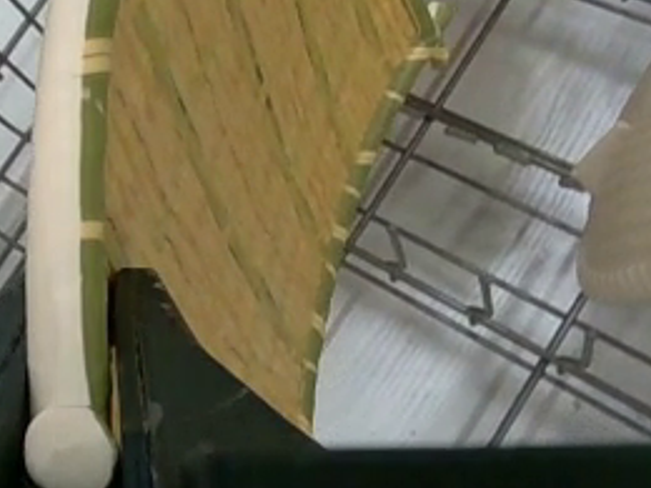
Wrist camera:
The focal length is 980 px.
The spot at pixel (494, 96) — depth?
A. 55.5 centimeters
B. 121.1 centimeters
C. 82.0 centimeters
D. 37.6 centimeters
A
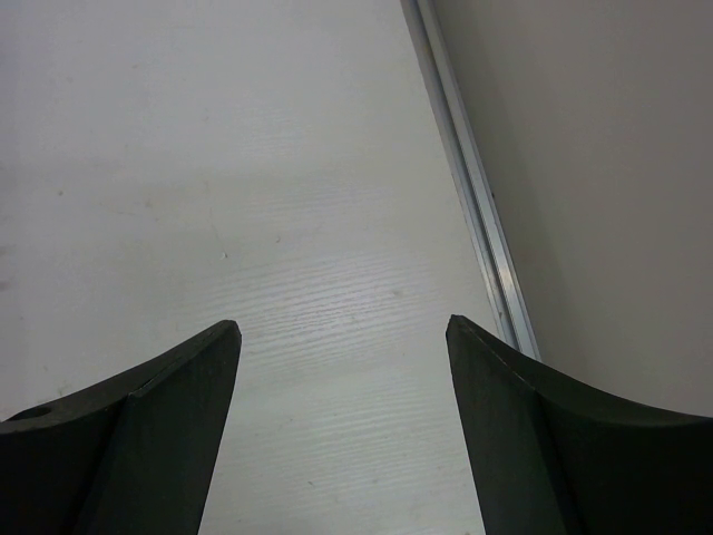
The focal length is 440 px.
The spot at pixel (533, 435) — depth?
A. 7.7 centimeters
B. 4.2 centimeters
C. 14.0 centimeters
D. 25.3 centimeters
A
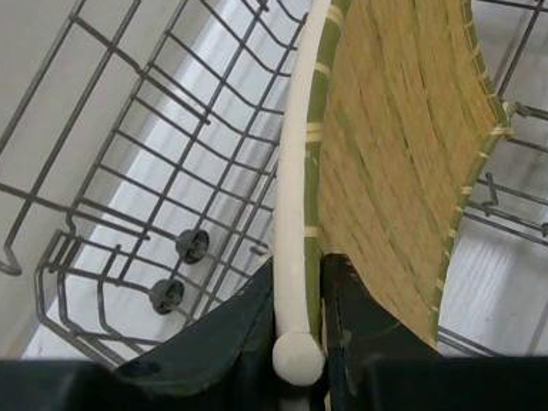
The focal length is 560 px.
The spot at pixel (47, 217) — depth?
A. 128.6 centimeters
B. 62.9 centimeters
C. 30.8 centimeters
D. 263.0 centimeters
B
